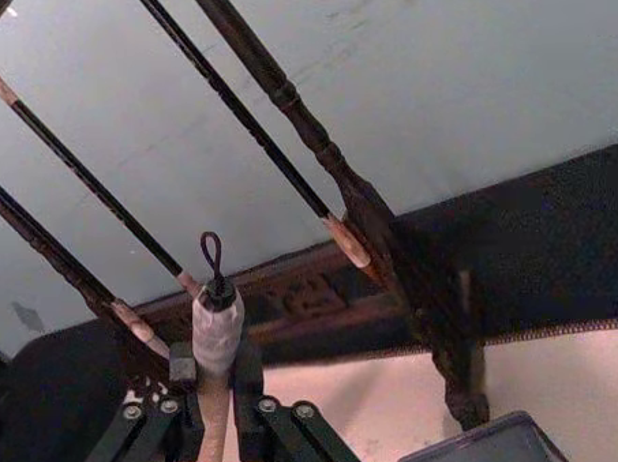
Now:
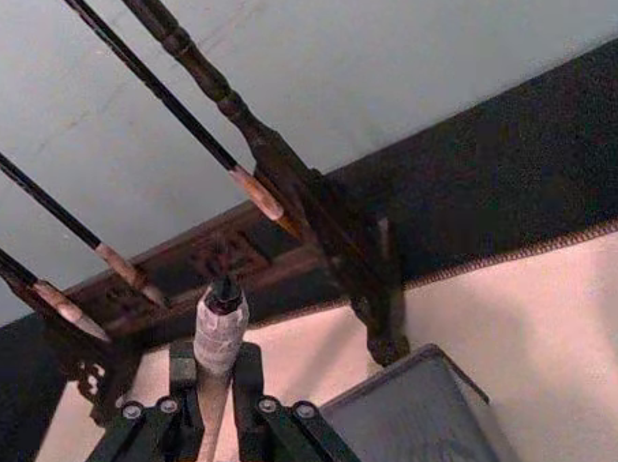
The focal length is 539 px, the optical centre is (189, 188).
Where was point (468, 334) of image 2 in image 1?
[554, 401]
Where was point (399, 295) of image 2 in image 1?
[479, 351]
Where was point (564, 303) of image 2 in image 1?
out of view
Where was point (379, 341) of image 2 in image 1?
[459, 398]
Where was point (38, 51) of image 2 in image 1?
[127, 77]
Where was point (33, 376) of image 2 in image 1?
[92, 385]
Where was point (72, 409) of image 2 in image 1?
hidden
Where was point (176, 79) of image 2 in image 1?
[259, 113]
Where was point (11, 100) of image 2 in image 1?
[96, 120]
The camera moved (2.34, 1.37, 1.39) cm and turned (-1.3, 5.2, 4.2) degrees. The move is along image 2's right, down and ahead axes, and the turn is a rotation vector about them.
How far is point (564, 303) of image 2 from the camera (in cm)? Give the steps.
Same point in image 1: out of view, so can't triangulate
Depth ≈ 24.7 cm
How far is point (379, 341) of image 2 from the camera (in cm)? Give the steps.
Same point in image 1: (459, 398)
Lens distortion: small
With the camera's turn undone = (459, 398) rotated by (1.3, -5.2, -4.2) degrees = (412, 358)
Shift in x = 412 − 379 = 33 px
Pixels from centre = 412 − 189 = 223 px
Depth = (focal length × move right − pixels from centre × move ahead) / shift = (539 × 2.34 − 223 × 1.39) / 33 = (1261.26 − 309.97) / 33 = 951.29 / 33 = 28.8 cm
